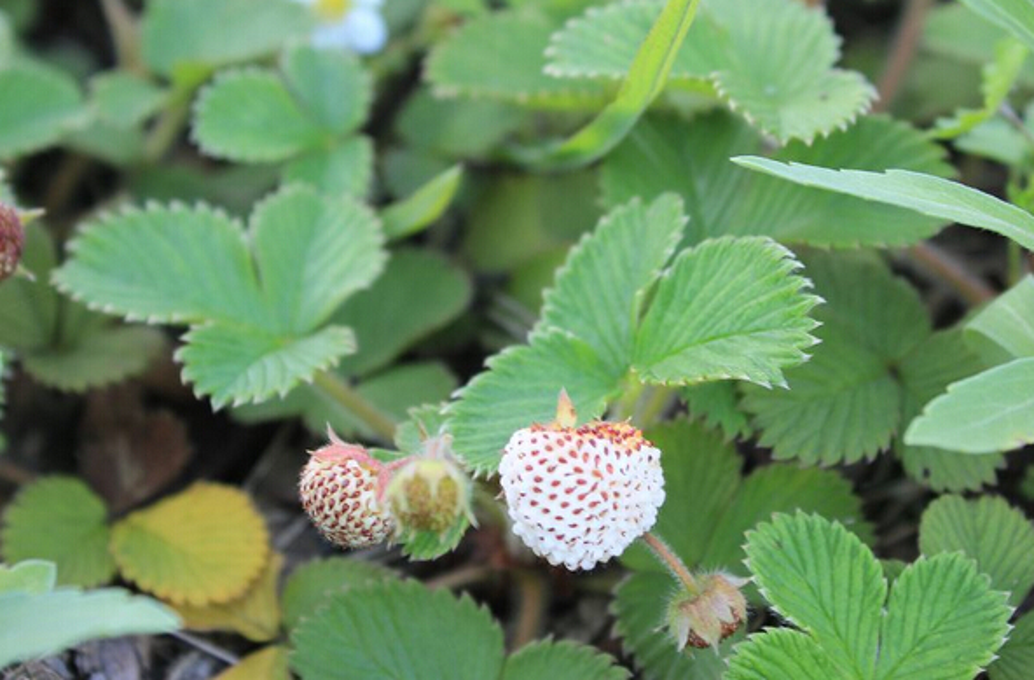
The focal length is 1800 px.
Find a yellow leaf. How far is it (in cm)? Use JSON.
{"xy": [194, 546], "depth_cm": 20.8}
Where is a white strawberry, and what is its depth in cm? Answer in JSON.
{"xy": [580, 488], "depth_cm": 16.5}
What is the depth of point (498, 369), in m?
0.183
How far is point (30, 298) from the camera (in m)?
0.219
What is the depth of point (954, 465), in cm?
19.3
